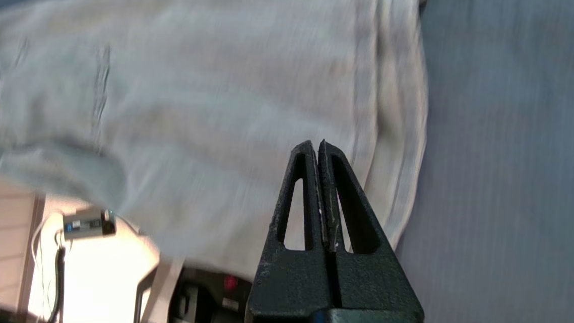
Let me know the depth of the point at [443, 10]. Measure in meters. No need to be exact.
About 0.26 m.
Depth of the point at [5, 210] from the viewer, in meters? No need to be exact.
About 1.33 m.
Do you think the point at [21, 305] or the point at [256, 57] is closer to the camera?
The point at [256, 57].
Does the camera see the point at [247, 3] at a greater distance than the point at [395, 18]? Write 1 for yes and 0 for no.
1
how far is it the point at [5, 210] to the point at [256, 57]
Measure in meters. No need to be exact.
About 1.57 m.
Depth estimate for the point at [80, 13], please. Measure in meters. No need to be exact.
About 0.34 m.
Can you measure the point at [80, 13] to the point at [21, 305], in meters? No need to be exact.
About 1.74 m.
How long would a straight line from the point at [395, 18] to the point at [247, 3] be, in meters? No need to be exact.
About 0.13 m.
